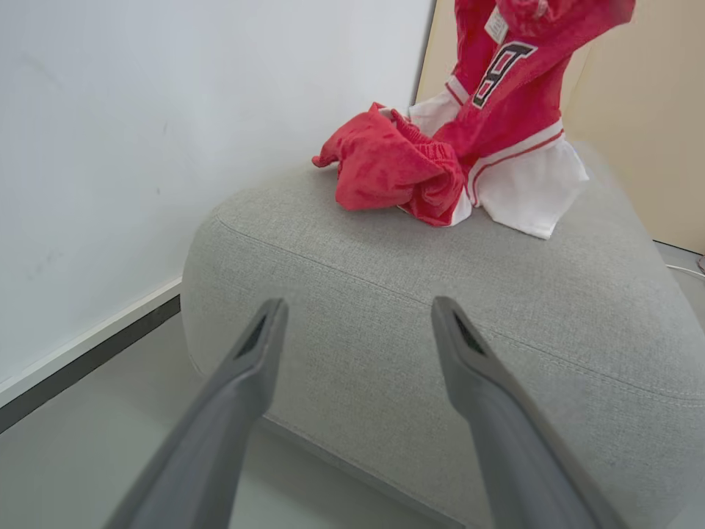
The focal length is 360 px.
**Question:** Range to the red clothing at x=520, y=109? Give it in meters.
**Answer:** 0.323 m

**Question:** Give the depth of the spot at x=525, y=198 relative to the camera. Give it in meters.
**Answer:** 0.361 m

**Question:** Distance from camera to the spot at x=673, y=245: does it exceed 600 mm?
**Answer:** yes

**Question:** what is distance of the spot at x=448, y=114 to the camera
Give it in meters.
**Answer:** 0.374 m

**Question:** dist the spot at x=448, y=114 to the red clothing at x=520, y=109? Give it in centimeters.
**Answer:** 7.4 cm

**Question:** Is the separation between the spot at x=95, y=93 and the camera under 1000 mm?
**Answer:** yes

